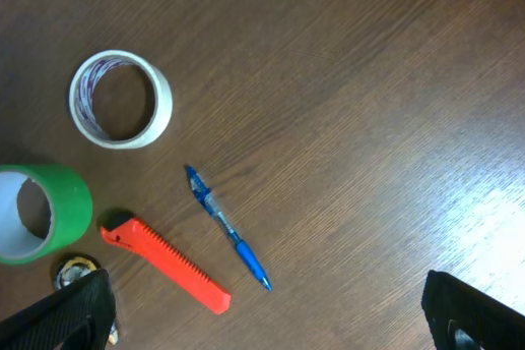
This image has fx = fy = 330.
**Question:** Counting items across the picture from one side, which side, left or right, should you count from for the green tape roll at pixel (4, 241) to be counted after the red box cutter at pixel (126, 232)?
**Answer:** right

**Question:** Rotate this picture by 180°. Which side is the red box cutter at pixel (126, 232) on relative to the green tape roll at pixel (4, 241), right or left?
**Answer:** left

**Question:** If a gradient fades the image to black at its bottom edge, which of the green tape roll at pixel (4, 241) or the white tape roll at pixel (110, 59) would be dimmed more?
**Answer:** the green tape roll

